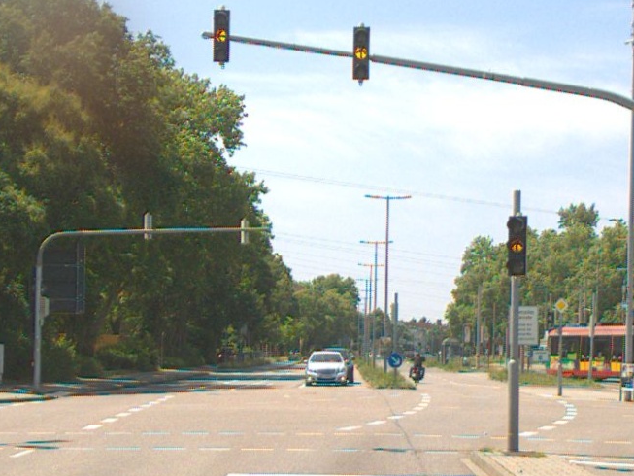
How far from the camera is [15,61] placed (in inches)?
2575

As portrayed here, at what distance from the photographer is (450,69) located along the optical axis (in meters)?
26.2

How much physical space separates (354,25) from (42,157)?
3248 cm

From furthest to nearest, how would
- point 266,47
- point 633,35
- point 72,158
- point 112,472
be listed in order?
point 72,158
point 633,35
point 266,47
point 112,472

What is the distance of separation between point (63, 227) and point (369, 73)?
3403 cm

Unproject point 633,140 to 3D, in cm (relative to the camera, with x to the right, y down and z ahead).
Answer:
(1097, -322, 5446)

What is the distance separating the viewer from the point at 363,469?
19.9m

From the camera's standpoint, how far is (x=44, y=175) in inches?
2227

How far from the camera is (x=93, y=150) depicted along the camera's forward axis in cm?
5988

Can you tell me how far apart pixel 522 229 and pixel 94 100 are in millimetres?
42260

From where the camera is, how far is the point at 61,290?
6340 cm

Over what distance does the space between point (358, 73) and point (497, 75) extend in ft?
7.49

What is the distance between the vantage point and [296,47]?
26.2 meters

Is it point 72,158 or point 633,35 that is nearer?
point 633,35

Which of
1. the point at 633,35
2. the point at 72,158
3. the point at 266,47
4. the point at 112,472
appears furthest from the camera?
the point at 72,158

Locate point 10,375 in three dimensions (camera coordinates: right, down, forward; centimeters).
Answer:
(-1208, 515, 6188)

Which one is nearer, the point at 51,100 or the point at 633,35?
the point at 633,35

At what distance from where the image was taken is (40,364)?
6303 centimetres

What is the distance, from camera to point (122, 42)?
67107 millimetres

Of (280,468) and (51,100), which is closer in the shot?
(280,468)

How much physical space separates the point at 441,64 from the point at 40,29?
43.4m

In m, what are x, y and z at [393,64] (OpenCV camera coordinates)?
(1.27, -2.72, 26.11)

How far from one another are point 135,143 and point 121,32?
589 cm
